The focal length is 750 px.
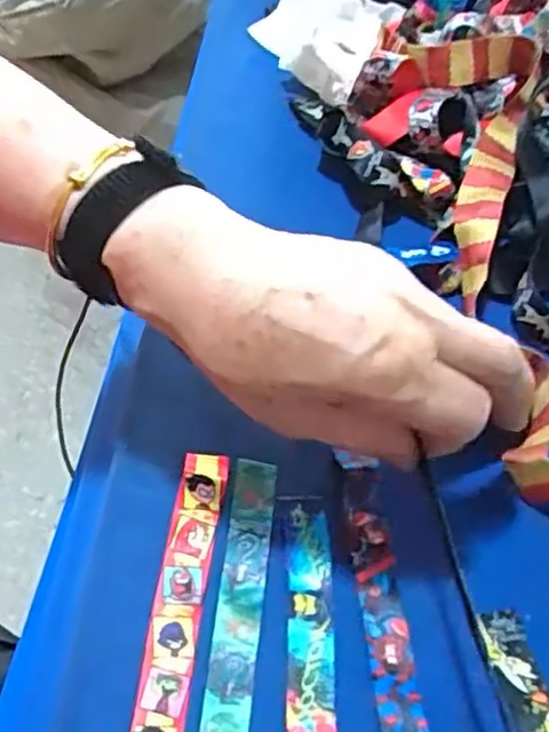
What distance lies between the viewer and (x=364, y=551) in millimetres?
350

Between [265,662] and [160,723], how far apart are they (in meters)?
0.049

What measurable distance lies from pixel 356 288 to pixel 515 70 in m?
0.271

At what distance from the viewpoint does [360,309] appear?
278mm

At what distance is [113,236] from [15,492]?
0.899 metres

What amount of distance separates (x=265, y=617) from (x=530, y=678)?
0.114 m

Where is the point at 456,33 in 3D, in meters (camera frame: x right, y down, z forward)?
(0.107, -0.198, 0.458)

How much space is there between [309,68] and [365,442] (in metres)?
0.283

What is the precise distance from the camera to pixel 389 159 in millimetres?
448

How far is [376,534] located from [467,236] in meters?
0.177

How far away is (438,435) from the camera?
29.8 cm

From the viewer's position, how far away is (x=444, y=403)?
0.931ft

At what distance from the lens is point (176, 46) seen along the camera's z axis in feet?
4.154

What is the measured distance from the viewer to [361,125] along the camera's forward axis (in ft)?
1.508

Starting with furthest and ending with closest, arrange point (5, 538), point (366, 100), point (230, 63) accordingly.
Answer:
point (5, 538)
point (230, 63)
point (366, 100)

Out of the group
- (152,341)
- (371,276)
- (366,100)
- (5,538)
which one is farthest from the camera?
(5,538)

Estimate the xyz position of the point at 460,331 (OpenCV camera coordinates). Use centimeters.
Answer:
(6.9, -1.3, 29.1)

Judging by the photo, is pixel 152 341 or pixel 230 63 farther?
pixel 230 63

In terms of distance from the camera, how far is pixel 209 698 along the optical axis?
30.9cm

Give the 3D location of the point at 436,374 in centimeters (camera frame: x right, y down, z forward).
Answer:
(5.8, 0.3, 28.3)

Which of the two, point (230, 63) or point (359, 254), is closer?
point (359, 254)

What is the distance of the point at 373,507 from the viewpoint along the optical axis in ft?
1.188
